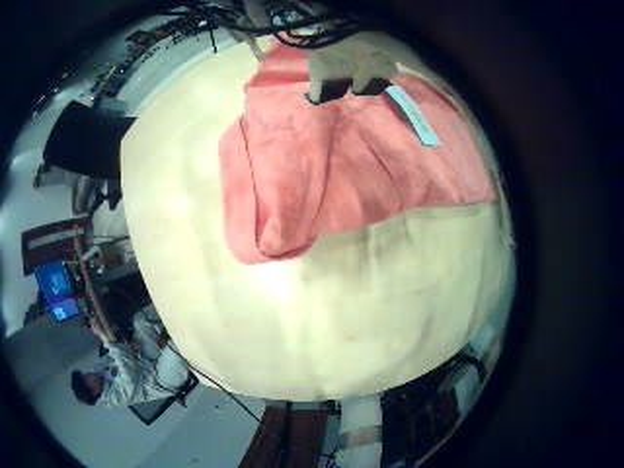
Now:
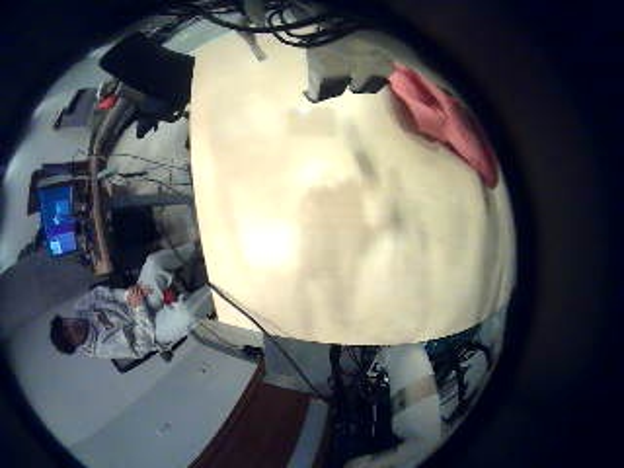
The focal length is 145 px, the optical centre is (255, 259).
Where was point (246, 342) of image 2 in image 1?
hidden
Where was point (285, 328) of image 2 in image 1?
[242, 392]
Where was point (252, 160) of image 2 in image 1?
[177, 292]
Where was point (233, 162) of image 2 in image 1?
[167, 291]
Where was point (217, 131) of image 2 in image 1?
[150, 262]
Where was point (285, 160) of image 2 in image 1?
[196, 295]
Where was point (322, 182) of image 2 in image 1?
[224, 312]
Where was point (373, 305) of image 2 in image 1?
[296, 383]
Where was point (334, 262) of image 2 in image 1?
[252, 360]
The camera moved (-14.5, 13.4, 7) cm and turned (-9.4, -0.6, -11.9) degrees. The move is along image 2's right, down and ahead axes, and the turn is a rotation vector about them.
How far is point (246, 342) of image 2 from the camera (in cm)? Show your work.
Same point in image 1: hidden, so can't triangulate
Depth ≈ 141.4 cm
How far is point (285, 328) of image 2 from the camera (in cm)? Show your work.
Same point in image 1: (242, 392)
Lens distortion: too large to triangulate
Depth ≈ 25.5 cm
